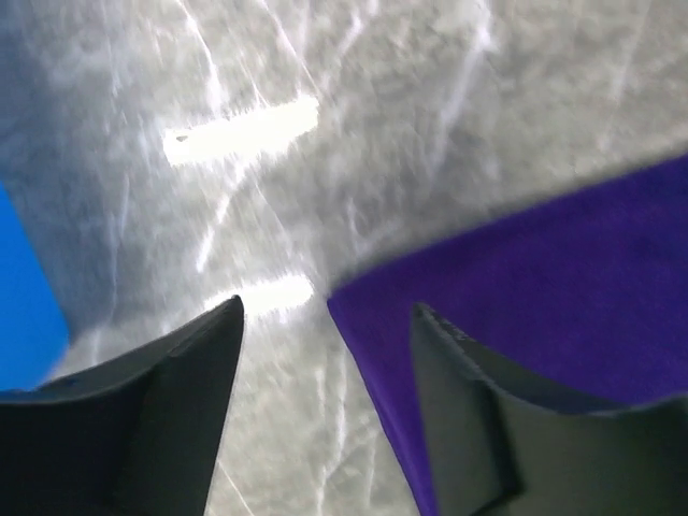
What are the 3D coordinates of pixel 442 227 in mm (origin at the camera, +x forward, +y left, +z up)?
(211, -50, 17)

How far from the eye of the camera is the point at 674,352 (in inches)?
8.86

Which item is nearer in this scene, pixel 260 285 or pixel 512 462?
pixel 512 462

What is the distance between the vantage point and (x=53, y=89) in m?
0.19

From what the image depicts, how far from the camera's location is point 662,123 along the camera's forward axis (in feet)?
0.64

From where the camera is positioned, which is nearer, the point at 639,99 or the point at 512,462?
the point at 512,462

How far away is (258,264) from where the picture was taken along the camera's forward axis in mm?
218

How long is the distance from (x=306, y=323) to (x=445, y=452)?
0.14 meters

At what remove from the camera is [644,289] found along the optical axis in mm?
214

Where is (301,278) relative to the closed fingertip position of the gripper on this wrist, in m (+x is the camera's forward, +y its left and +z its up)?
(0.071, 0.015, 0.008)

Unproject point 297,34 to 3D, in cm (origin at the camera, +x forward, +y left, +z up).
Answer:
(18.5, 2.0, 10.0)

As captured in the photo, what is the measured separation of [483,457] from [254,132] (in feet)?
0.56

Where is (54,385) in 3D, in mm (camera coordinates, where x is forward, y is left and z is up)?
(75, 52, -22)

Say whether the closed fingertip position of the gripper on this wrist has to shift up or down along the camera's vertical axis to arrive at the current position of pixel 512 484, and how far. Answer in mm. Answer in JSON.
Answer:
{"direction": "down", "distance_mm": 17}

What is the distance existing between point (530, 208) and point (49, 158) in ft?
0.77

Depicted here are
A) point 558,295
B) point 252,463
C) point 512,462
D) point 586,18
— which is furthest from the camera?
point 252,463

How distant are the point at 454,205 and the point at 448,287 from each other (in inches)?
1.63

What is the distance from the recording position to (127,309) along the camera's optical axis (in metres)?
0.23

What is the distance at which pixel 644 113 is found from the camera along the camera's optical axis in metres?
0.19

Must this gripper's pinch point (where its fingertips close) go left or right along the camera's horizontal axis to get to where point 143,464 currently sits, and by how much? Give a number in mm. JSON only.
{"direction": "left", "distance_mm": 31}

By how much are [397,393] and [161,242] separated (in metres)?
0.15

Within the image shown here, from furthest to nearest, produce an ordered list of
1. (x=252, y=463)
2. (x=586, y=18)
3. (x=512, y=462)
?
(x=252, y=463) > (x=586, y=18) > (x=512, y=462)

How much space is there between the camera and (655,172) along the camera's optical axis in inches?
7.73

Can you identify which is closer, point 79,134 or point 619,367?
point 79,134

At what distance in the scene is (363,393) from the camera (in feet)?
0.80

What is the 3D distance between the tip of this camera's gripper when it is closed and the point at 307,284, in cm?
7.3

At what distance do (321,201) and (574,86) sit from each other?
0.13m
